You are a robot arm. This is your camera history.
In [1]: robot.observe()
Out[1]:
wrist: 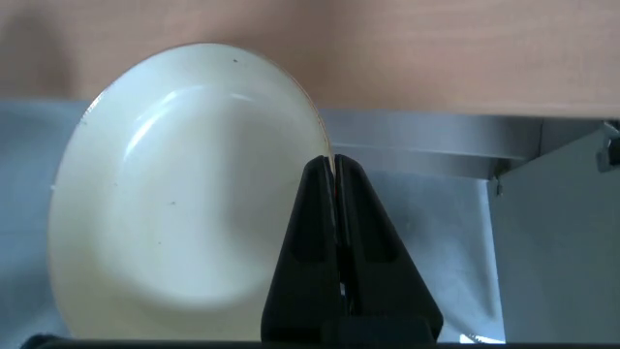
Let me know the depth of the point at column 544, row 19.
0.173 m
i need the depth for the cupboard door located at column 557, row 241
0.358 m
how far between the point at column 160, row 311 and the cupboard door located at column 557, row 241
0.404 m
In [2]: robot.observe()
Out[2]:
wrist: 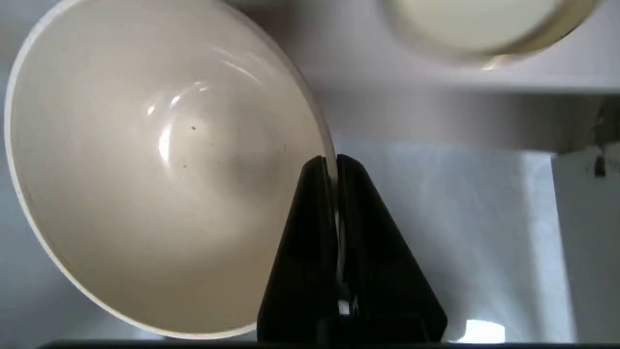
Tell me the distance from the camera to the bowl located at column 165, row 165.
0.182 m
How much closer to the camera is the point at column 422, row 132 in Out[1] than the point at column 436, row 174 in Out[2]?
0.088 m
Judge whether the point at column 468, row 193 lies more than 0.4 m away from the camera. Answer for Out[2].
yes
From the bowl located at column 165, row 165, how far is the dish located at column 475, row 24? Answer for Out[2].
0.242 m
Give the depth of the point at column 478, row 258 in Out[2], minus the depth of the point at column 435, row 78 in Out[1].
0.405 m
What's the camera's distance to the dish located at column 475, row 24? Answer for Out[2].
0.243 m
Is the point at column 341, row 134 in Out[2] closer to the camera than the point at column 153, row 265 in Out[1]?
no
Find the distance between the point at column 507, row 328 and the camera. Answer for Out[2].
0.572 m
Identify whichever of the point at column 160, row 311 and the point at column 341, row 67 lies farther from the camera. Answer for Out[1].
the point at column 341, row 67
